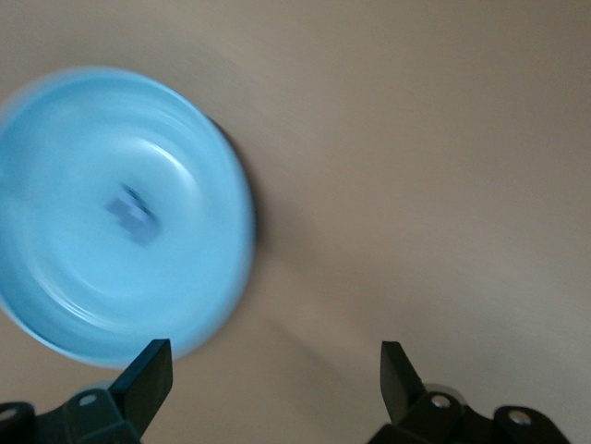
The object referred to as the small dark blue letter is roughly 4 cm long.
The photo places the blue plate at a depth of 26 cm.
